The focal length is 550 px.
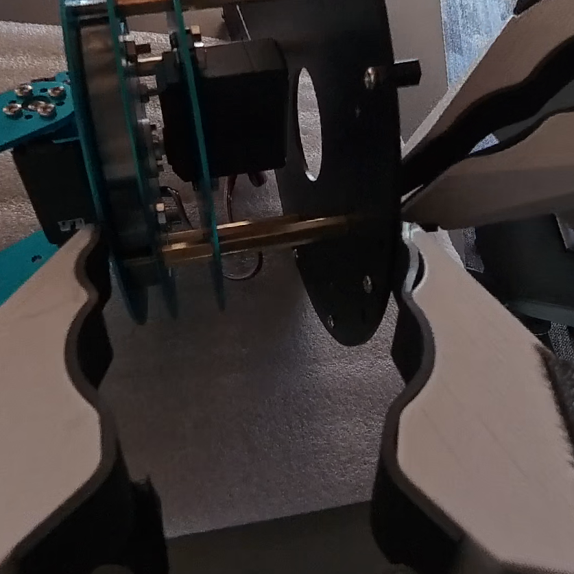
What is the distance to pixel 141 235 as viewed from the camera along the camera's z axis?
148 millimetres

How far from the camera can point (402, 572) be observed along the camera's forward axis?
6.2cm

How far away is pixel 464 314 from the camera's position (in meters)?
0.102

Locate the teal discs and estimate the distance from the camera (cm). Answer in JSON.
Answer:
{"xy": [128, 132], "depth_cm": 13.2}

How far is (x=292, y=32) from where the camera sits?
189 millimetres

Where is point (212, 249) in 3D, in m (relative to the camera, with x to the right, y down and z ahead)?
(-0.021, -0.011, 0.152)

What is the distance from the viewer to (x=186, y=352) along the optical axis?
22.2 centimetres

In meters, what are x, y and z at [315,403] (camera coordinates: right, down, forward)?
(0.010, 0.046, 0.224)

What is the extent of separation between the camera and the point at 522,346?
0.095 meters

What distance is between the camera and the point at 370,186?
14.2cm

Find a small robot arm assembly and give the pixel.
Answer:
[207,132]

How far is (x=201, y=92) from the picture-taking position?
0.160 metres
